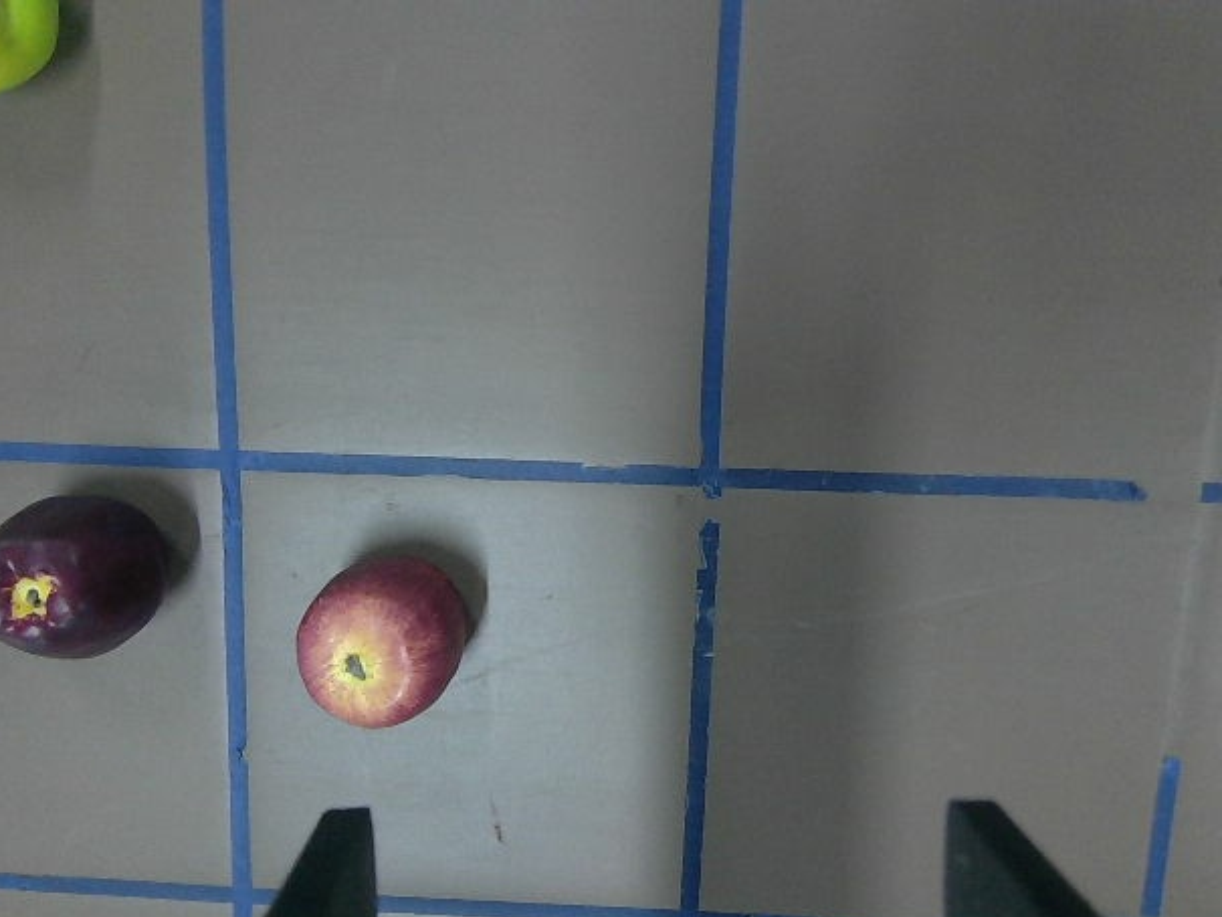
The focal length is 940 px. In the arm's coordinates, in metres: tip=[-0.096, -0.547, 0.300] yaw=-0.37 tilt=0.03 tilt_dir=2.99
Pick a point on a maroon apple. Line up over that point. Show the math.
Maroon apple: at (71, 574)
Where the gripper would land: (630, 529)
Error right in the image ≈ -0.245 m
Error up in the image ≈ -0.005 m
Image right, in the arm's axes = (cos(yaw), sin(yaw)) = (cos(-0.37), sin(-0.37)) = (0.932, -0.362)
Image up, in the arm's axes = (-sin(yaw), cos(yaw)) = (0.362, 0.932)
Move = error right × image right + error up × image up = -0.245 × (0.932, -0.362) + (-0.005) × (0.362, 0.932) = (-0.230, 0.084) m
New position = tip + move = (-0.096, -0.547) + (-0.230, 0.084) = (-0.326, -0.463) m
Distance to move = √((-0.230)² + 0.084²) = 0.245 m
Lined up before moving (within 0.02 m)? 0.245 ≥ 0.02, so no
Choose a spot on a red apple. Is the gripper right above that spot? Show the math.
Red apple: at (384, 631)
Where the gripper would land: (630, 529)
Error right in the image ≈ -0.109 m
Error up in the image ≈ -0.034 m
Image right, in the arm's axes = (cos(yaw), sin(yaw)) = (cos(-0.37), sin(-0.37)) = (0.932, -0.362)
Image up, in the arm's axes = (-sin(yaw), cos(yaw)) = (0.362, 0.932)
Move = error right × image right + error up × image up = -0.109 × (0.932, -0.362) + (-0.034) × (0.362, 0.932) = (-0.114, 0.008) m
New position = tip + move = (-0.096, -0.547) + (-0.114, 0.008) = (-0.210, -0.539) m
Distance to move = √((-0.114)² + 0.008²) = 0.114 m
Lined up (within 0.02 m)? 0.114 ≥ 0.02, so no
